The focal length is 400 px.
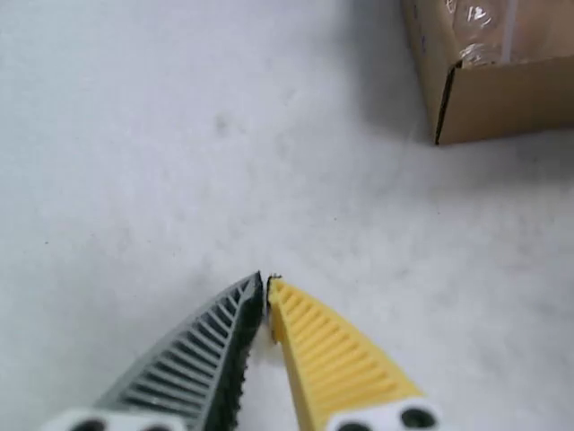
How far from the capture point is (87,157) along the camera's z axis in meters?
0.23

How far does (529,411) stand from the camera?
5.44 inches

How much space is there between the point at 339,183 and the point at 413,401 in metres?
0.12

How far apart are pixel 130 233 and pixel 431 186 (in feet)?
0.48

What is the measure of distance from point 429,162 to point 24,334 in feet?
0.67

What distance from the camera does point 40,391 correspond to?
175 millimetres

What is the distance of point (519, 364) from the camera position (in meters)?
0.14

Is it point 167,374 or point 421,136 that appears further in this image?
point 421,136

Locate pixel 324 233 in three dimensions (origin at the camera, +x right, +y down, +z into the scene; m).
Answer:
(0.016, 0.007, 0.181)

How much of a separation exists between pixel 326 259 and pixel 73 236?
130 mm

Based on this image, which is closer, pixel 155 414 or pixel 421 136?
pixel 155 414

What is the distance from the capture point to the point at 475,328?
0.501ft

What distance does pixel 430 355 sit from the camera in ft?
0.50

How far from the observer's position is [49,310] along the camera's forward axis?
191 millimetres

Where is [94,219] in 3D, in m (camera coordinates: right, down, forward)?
(-0.099, 0.001, 0.209)

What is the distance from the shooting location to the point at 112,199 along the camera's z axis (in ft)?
0.70

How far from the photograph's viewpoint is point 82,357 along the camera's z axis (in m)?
0.18

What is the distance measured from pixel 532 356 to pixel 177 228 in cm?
15.7

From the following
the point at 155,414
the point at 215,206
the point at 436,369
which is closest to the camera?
the point at 155,414

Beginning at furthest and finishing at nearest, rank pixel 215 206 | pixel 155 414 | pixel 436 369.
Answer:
1. pixel 215 206
2. pixel 436 369
3. pixel 155 414

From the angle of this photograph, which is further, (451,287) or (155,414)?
(451,287)

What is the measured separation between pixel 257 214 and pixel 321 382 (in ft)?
0.36

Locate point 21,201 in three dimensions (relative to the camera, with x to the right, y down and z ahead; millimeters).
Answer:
(-147, -9, 224)
